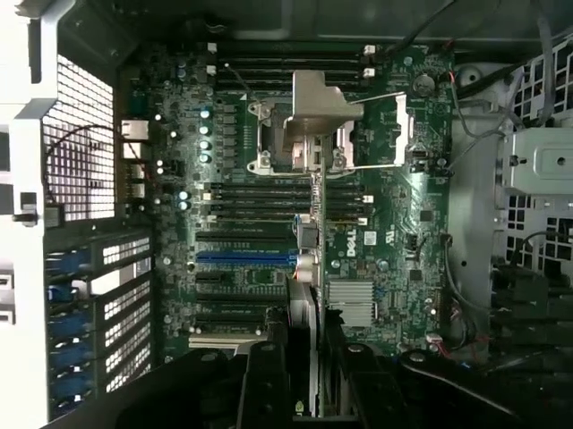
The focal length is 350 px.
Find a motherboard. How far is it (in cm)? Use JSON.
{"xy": [229, 207], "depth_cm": 33.6}
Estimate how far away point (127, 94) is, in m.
0.322
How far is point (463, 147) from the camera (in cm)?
34.0
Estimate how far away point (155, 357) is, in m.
0.349
